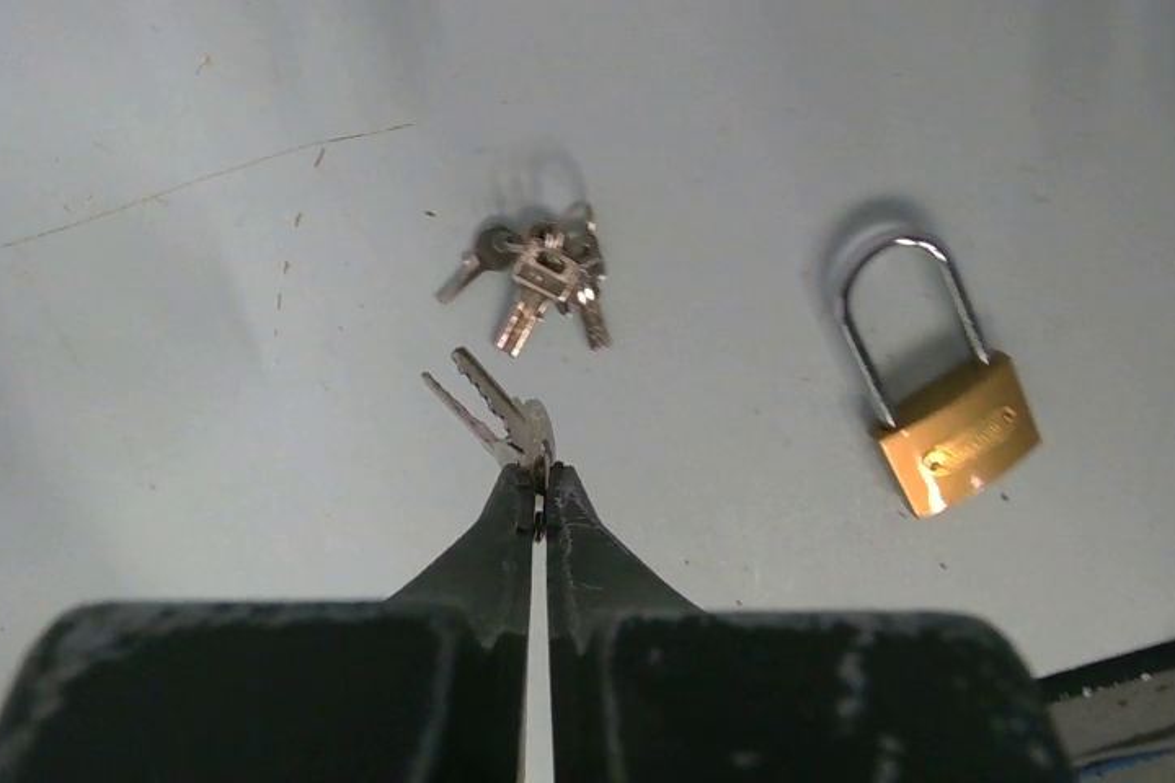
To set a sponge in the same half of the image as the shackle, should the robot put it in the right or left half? right
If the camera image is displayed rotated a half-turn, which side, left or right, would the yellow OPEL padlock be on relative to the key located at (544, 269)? left
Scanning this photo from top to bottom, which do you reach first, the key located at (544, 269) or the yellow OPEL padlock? the key
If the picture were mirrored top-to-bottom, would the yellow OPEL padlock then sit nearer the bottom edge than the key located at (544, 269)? no
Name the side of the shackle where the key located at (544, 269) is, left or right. left
